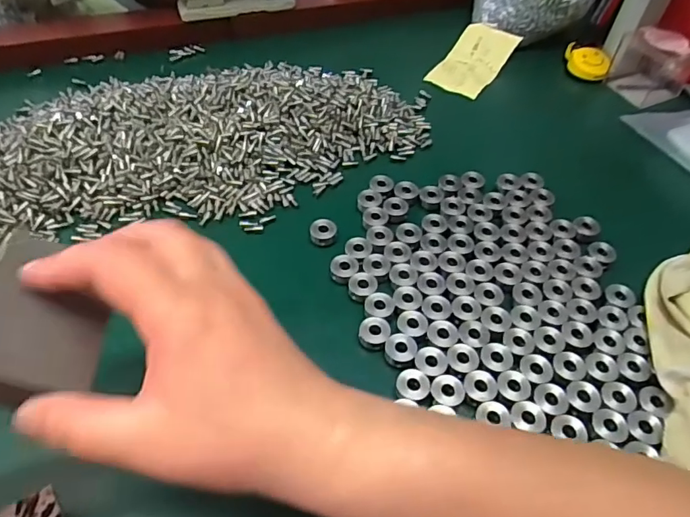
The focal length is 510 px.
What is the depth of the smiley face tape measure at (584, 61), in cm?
56.0
